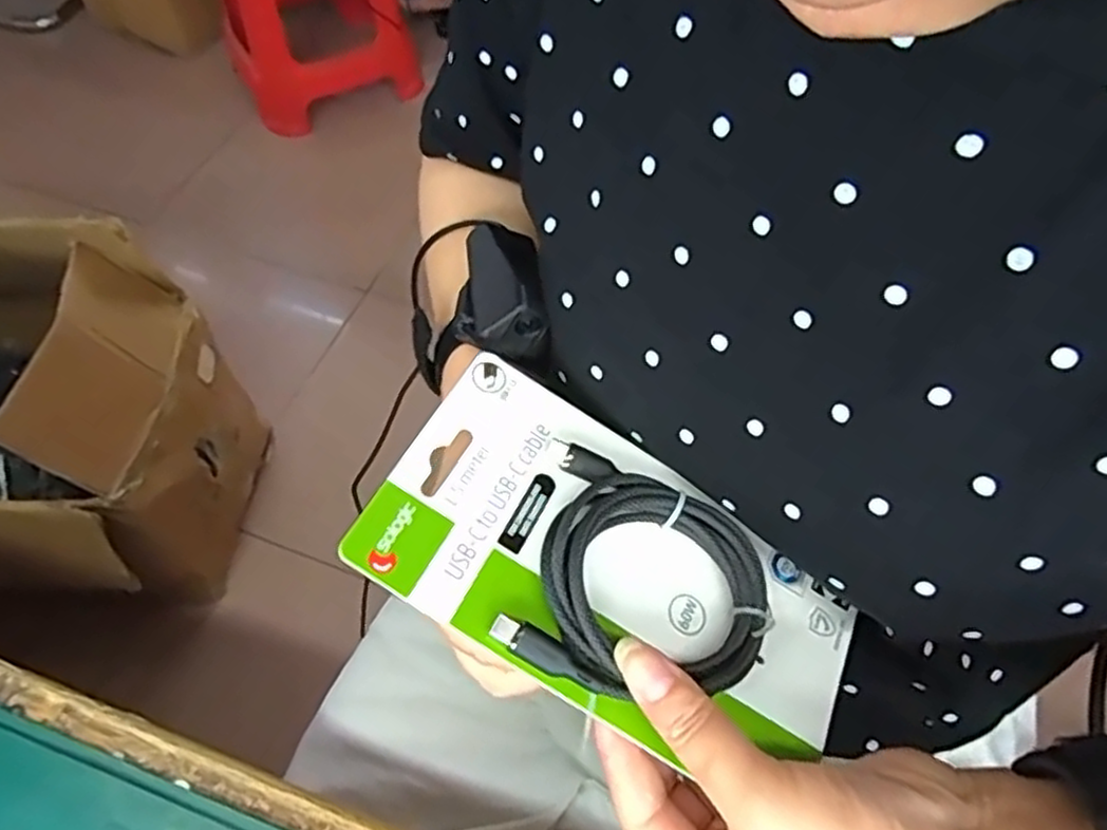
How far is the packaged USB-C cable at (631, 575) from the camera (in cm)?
26.8
